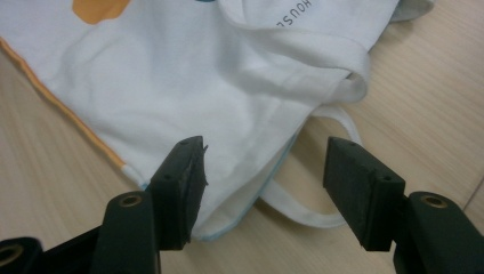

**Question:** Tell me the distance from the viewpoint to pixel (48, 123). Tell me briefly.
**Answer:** Pixel (48, 123) sits about 19.1 centimeters away.

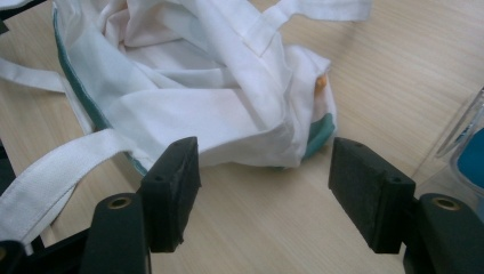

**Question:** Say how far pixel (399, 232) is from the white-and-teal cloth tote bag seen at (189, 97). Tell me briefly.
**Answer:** That's roughly 17.2 centimeters.

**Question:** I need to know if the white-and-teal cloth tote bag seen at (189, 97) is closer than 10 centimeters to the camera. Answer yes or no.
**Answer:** No

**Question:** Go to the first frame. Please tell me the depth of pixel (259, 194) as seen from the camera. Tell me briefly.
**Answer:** Its depth is about 16.3 centimeters.

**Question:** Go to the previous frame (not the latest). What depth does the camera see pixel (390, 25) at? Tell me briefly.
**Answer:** Somewhere near 23.9 centimeters.

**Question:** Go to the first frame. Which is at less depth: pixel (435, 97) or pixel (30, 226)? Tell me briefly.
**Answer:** Pixel (30, 226), by the look of it.

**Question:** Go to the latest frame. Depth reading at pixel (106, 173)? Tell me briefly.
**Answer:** Depth: 22.4 centimeters.

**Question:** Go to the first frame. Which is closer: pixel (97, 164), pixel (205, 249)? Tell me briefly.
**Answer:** Closer: pixel (205, 249)

